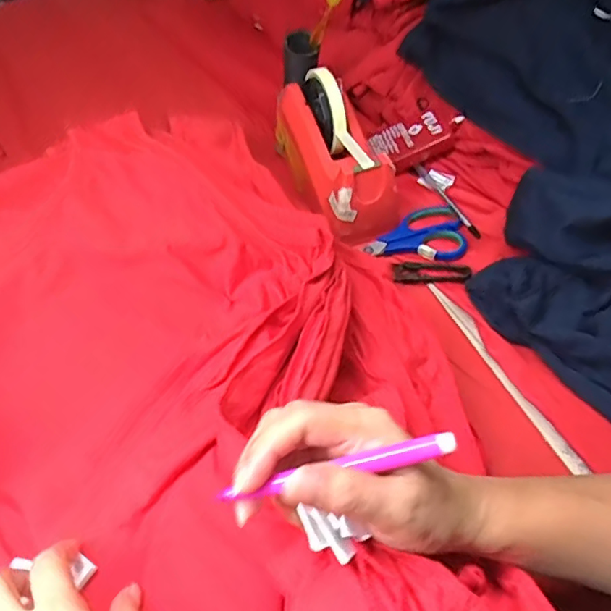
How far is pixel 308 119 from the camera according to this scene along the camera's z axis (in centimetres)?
59.9

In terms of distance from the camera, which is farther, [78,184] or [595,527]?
[78,184]

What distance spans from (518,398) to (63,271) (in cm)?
39.5

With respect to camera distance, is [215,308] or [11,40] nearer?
[215,308]

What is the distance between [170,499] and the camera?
370 mm

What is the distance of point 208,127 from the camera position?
0.59m

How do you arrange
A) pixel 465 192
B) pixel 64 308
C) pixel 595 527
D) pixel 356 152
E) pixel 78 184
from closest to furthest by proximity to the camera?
pixel 595 527 → pixel 64 308 → pixel 78 184 → pixel 356 152 → pixel 465 192

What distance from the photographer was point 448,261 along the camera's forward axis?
0.57 m

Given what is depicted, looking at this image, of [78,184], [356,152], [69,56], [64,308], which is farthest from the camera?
[69,56]

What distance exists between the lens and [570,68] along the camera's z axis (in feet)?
2.10

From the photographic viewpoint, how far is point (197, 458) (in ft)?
1.24

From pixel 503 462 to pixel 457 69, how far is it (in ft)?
1.42

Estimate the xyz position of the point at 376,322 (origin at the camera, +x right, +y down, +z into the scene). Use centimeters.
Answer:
(5.9, 1.4, 47.2)

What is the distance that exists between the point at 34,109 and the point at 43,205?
12.75 inches

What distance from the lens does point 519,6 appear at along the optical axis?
24.62 inches

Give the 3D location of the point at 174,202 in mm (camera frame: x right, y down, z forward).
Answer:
(-112, -88, 487)

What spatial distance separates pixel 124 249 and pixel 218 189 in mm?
97

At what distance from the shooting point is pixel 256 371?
14.62 inches

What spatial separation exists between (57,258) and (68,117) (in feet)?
1.19

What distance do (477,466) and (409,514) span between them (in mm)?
183

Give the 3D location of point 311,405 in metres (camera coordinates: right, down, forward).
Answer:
(0.003, 0.047, 0.266)

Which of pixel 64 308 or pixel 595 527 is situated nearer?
pixel 595 527

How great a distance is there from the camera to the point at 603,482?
1.076 feet
